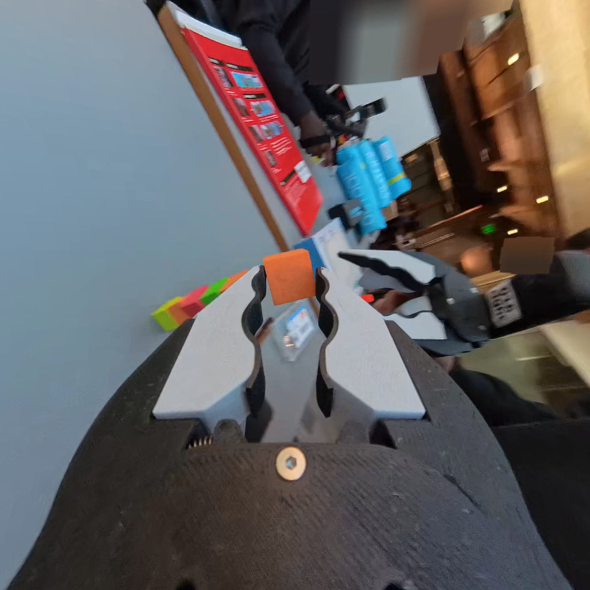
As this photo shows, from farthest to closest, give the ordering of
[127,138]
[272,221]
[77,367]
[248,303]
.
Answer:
[272,221] → [127,138] → [77,367] → [248,303]

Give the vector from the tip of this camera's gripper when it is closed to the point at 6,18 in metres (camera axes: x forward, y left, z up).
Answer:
(0.094, 0.287, 0.260)

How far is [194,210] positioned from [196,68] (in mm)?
321

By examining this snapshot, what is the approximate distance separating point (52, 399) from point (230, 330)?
0.204 metres

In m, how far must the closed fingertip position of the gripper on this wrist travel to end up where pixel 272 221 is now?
0.427

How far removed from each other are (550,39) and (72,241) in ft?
17.607

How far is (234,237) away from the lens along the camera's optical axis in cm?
44.0

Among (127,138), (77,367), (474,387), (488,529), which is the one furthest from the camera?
(474,387)

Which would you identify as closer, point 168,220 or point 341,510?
point 341,510

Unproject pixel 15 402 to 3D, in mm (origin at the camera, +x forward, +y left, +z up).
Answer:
(176, 198, -76)

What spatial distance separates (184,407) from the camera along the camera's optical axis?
0.064 m

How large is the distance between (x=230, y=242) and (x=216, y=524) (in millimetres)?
417

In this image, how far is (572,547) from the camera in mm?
207

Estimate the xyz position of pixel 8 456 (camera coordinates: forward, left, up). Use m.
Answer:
(0.166, 0.192, -0.108)

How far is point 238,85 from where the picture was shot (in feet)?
1.880

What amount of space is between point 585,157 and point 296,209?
5159mm

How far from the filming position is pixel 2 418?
168mm

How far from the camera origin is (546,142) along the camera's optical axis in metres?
3.479

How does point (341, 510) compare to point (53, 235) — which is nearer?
point (341, 510)

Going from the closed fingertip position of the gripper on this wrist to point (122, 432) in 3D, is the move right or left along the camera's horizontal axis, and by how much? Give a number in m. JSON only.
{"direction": "left", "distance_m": 0.041}

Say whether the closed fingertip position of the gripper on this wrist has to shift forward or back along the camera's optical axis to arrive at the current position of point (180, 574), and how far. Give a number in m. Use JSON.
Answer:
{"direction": "back", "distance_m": 0.115}

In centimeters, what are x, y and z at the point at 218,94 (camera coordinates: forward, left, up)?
(50.2, 15.5, 40.7)

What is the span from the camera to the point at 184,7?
69.5 centimetres

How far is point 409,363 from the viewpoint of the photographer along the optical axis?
0.077 meters

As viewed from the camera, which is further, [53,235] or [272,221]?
[272,221]

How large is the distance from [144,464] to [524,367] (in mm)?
5781

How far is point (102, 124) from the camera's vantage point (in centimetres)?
29.7
